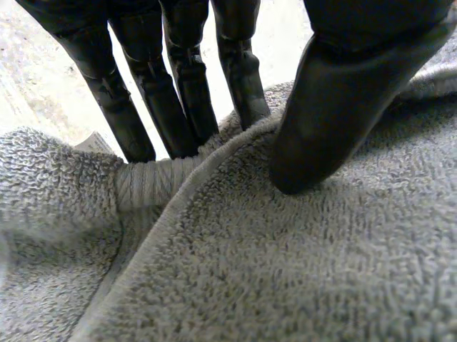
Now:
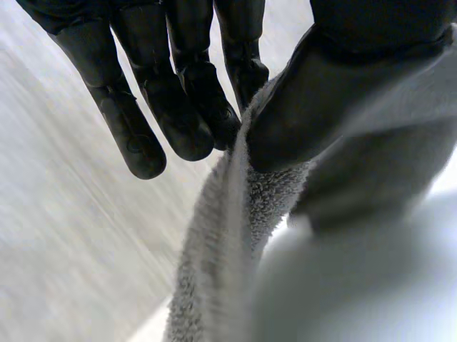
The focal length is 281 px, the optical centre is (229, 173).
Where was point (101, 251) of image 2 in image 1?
out of view
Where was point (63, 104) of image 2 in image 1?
out of view
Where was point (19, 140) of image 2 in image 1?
out of view
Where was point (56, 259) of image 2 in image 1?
out of view
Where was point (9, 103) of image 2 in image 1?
out of view
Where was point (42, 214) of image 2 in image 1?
out of view
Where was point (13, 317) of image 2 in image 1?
out of view
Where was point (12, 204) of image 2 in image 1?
out of view
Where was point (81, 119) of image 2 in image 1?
out of view
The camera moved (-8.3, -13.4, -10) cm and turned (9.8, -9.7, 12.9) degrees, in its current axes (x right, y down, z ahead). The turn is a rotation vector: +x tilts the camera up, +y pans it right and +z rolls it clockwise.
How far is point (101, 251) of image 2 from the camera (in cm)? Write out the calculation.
Same point in image 1: out of view, so can't triangulate
Estimated depth ≈ 54.5 cm
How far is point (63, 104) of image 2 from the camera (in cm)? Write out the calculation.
Same point in image 1: out of view, so can't triangulate
Estimated depth ≈ 57.2 cm
